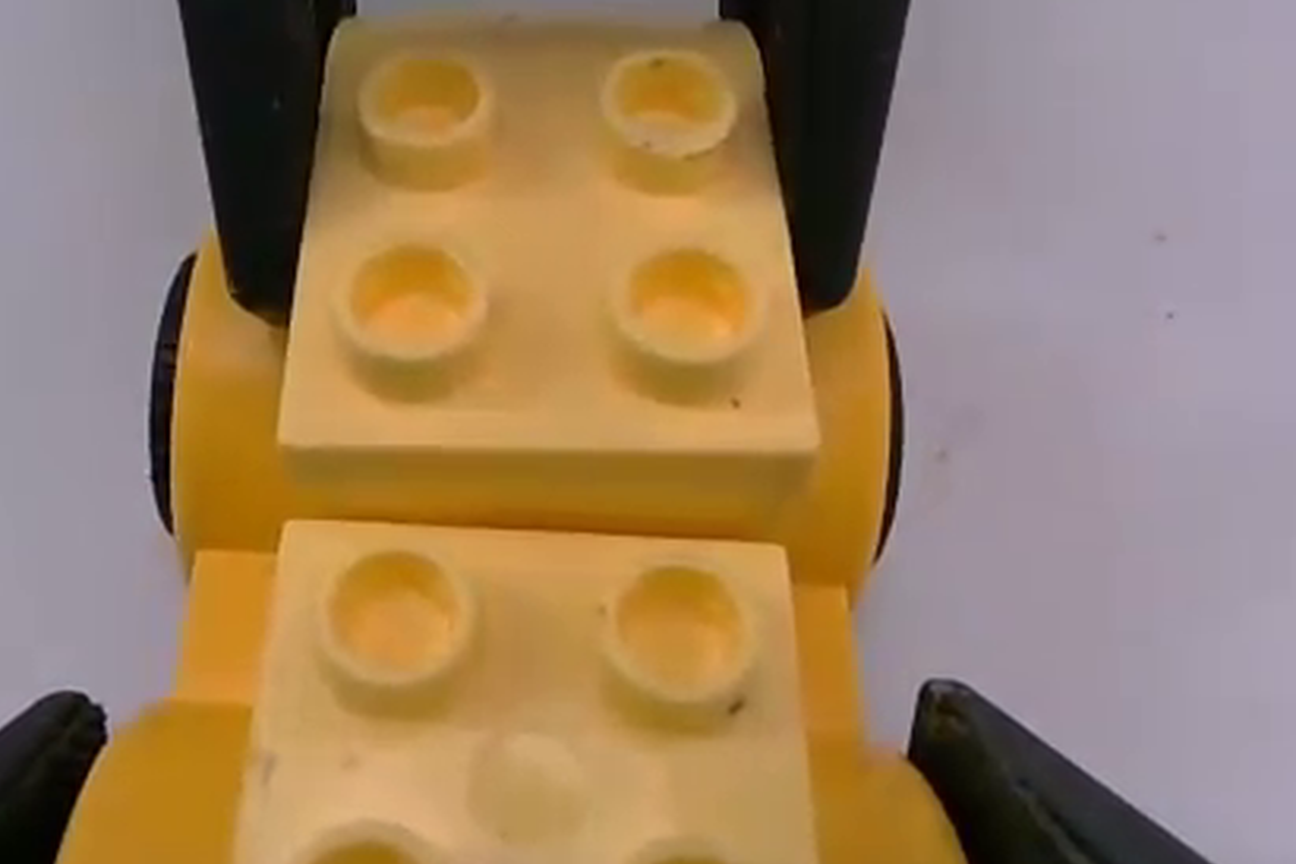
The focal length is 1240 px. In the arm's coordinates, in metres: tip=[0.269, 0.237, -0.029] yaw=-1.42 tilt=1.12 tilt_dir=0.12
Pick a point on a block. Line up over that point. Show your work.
Block: at (531, 799)
Spot straight below the gripper: (504, 761)
Error right in the picture ≈ 0.000 m
Error up in the picture ≈ -0.012 m
Picture right, in the arm's axes = (cos(yaw), sin(yaw)) = (cos(-1.42), sin(-1.42)) = (0.150, -0.989)
Picture up, in the arm's axes = (-sin(yaw), cos(yaw)) = (0.989, 0.150)
Move = error right × picture right + error up × picture up = 0.000 × (0.150, -0.989) + (-0.012) × (0.989, 0.150) = (-0.012, -0.002) m
Goal = tip + move = (0.269, 0.237) + (-0.012, -0.002) = (0.257, 0.235) m
Length of the move = √((-0.012)² + (-0.002)²) = 0.012 m
Already lined up (within 0.02 m)? 0.012 < 0.02, so yes
